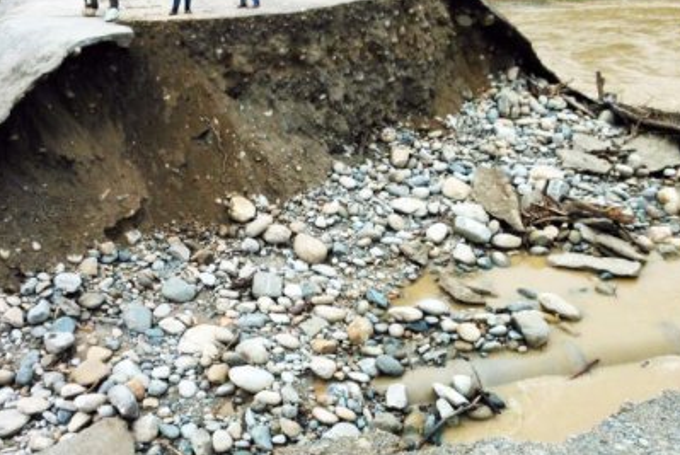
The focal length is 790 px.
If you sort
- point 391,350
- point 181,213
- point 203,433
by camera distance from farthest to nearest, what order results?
point 181,213
point 391,350
point 203,433

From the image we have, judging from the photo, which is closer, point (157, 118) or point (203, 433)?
point (203, 433)

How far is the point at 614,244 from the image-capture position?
7937mm

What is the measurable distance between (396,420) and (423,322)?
113 cm

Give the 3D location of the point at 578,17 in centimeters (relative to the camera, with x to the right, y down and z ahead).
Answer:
(576, -504, 1908)

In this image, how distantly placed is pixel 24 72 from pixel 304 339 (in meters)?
3.32

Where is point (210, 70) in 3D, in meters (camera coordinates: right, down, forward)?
(-1.30, -1.57, 8.09)

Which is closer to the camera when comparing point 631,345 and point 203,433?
point 203,433

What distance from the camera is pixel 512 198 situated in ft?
27.6

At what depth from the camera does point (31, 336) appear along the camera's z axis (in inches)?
239

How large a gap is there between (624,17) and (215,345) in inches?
632

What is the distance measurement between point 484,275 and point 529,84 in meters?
4.19

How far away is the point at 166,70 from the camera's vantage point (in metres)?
7.80

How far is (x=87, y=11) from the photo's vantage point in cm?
823

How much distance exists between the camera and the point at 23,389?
5.69 metres

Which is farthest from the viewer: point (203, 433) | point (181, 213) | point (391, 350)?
point (181, 213)

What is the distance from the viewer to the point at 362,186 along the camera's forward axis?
840 centimetres

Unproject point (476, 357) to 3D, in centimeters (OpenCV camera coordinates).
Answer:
(113, 107, 643)

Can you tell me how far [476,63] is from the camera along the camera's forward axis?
34.4 ft

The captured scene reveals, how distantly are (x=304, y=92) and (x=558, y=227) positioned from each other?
10.1ft

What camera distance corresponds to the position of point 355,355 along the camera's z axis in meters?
6.29

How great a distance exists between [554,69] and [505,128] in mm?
5054

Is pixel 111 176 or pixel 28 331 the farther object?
pixel 111 176
